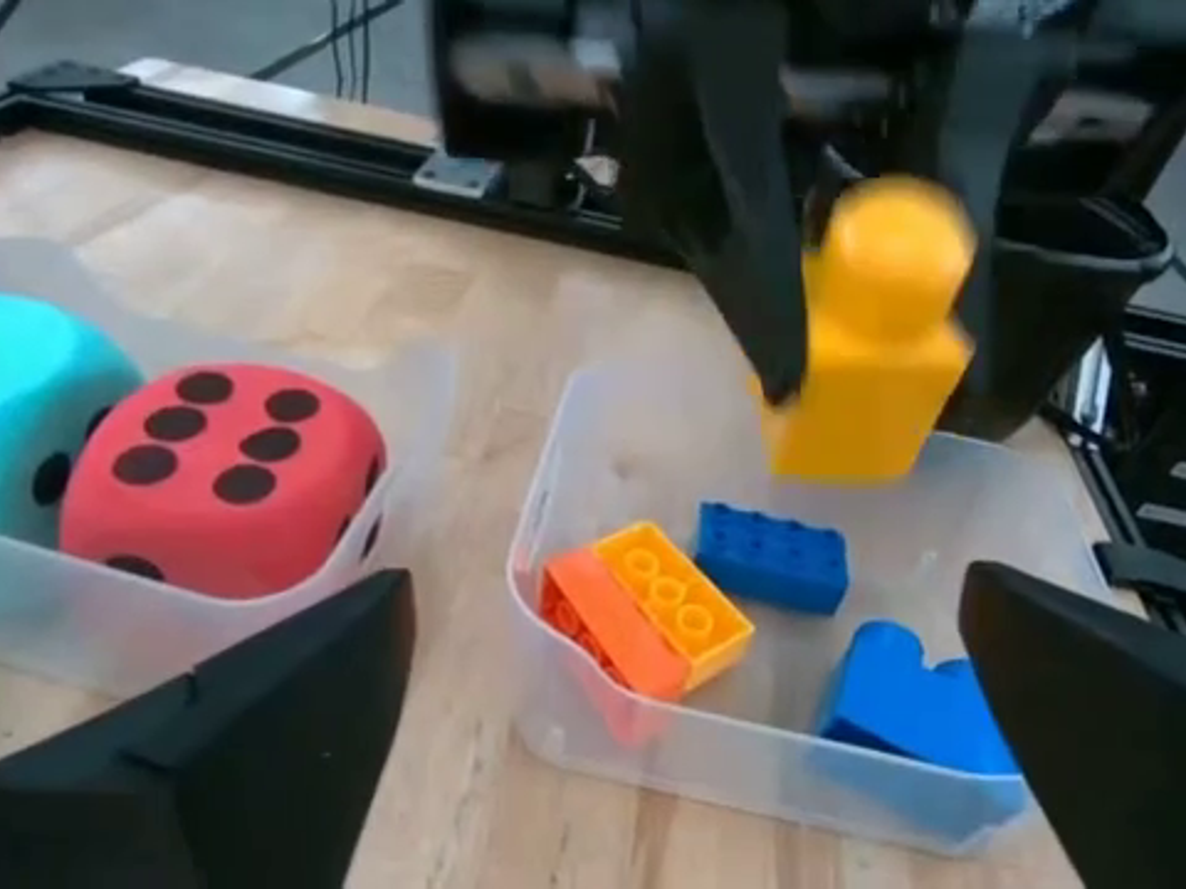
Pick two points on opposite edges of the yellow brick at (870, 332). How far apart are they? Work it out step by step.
True size ≈ 3.2 cm
Opposite edges: (808, 316), (968, 358)
Size in the image = √((968 − 808)² + (358 − 316)²) = 165 px
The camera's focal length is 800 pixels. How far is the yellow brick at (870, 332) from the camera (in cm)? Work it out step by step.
Depth = focal length × true size / size in the image = 800 × 3.2 / 165 = 15.5 cm
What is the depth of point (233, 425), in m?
0.250
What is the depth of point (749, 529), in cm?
34.6
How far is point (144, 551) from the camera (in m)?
0.223
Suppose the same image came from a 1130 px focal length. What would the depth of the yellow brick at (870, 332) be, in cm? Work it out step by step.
Depth = focal length × true size / size in the image = 1130 × 3.2 / 165 = 21.9 cm
